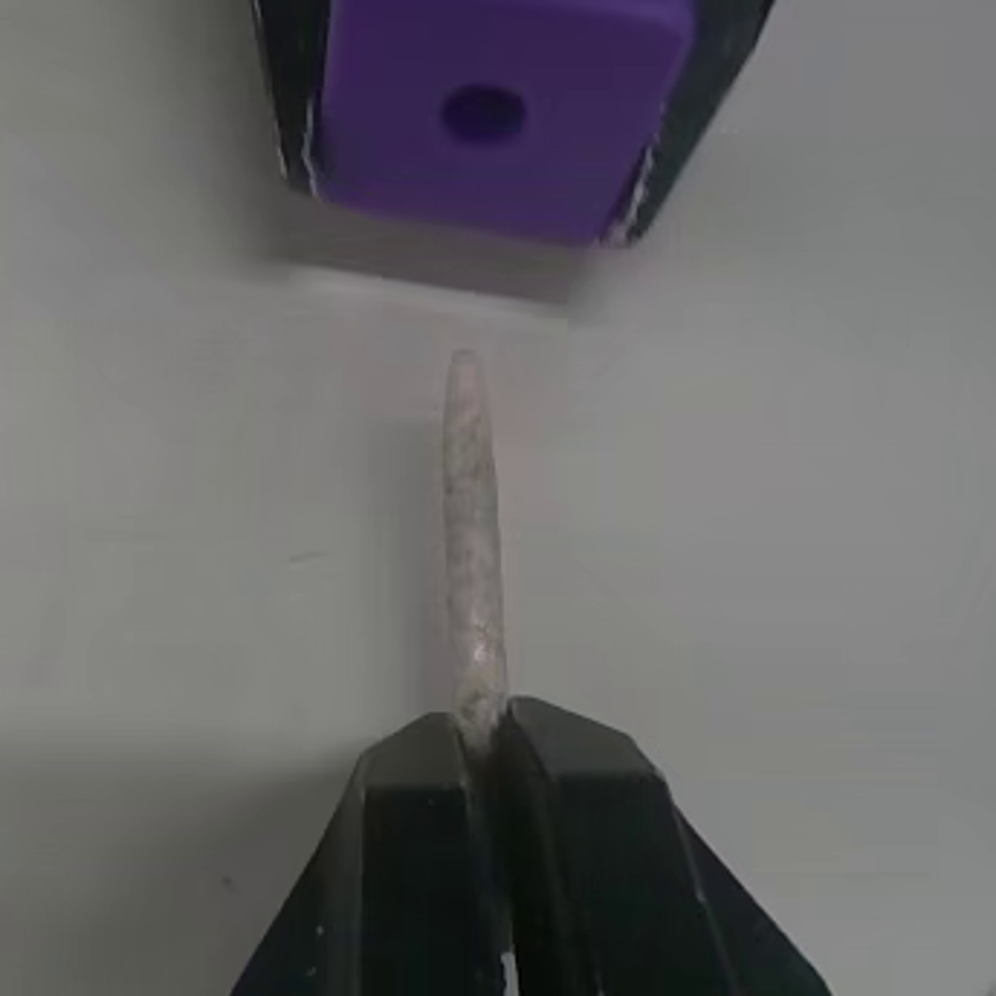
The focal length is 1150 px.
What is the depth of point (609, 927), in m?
0.066
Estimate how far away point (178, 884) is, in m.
0.105
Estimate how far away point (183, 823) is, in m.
0.107
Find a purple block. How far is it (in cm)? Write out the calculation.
Position in the image: (484, 96)
Opposite edges: (322, 95), (667, 95)
Size in the image = 667 - 322 = 345 px
Real size: about 3.0 cm
Distance from the camera = focal length * real size / size in the image = 1150 * 3.0 / 345 = 10.0 cm
